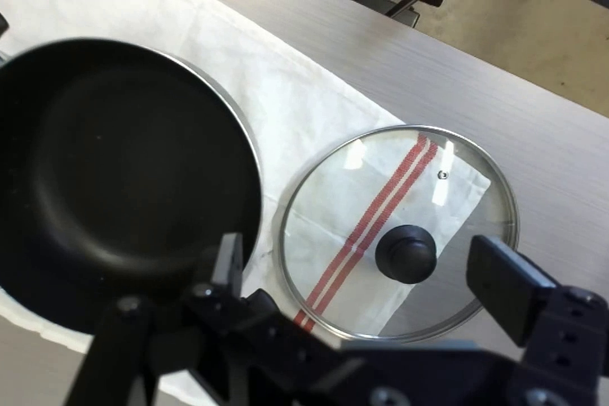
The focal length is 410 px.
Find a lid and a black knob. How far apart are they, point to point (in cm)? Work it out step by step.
Lid: pixel (406, 192), depth ≈ 42.8 cm
Black knob: pixel (406, 251), depth ≈ 39.3 cm
Difference in the image plane ≈ 5.8 cm
Depth difference = 42.8 - 39.3 = 3.5 cm
Distance = sqrt(difference in the image plane^2 + depth difference^2) = sqrt(5.8^2 + 3.5^2) = 6.8 cm
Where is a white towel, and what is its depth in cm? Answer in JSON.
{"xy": [305, 110], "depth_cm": 40.8}
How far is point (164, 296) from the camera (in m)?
0.422
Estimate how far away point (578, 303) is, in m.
0.112
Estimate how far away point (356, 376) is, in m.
0.077
